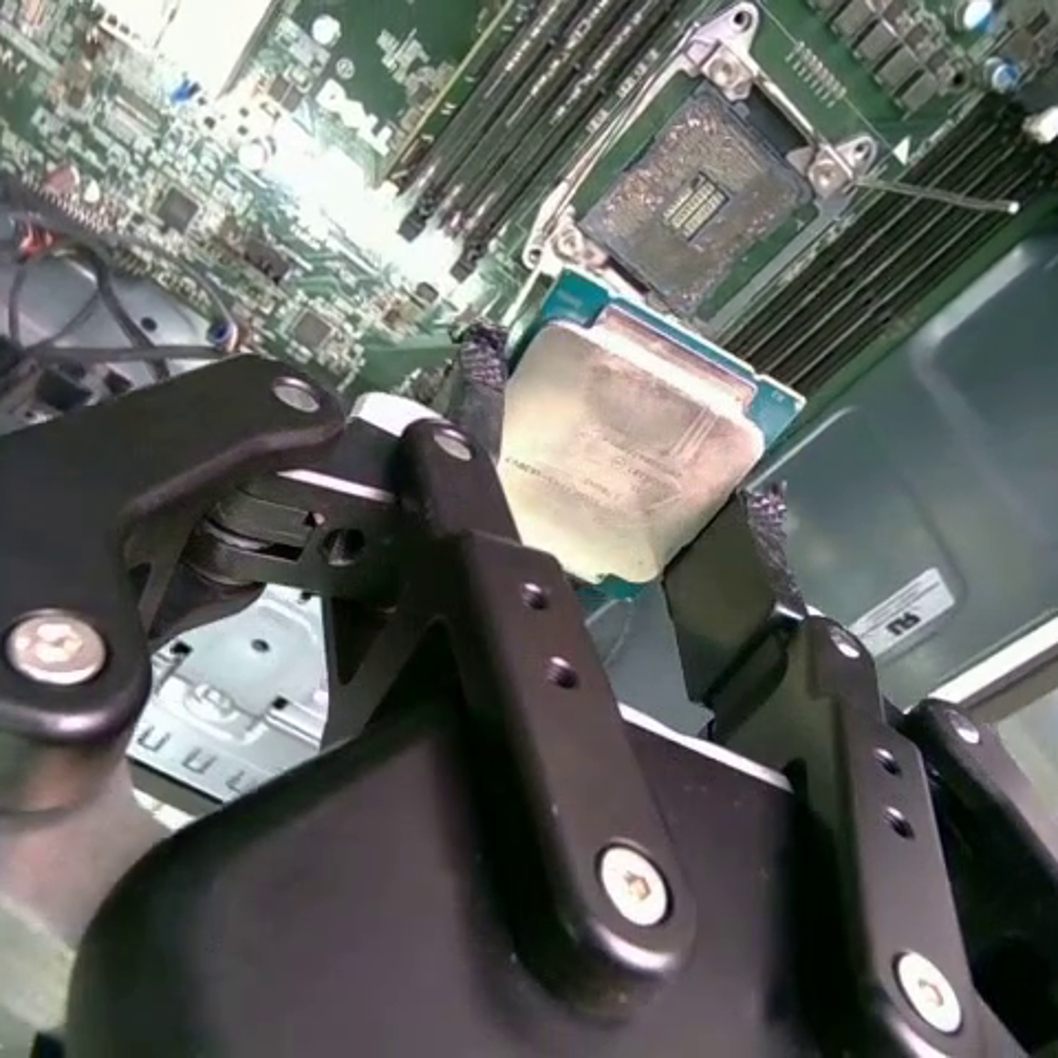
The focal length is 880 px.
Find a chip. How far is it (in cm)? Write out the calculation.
Location: (708, 188)
Opposite edges: (629, 272), (759, 137)
Apparent size = √((759 − 629)² + (272 − 137)²) = 187 px
Real size ≈ 5.8 cm
Distance = focal length × real size ÷ apparent size = 880 × 5.8 ÷ 187 = 27.3 cm
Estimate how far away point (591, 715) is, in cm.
7.5
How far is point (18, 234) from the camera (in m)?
0.292
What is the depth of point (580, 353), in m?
0.133
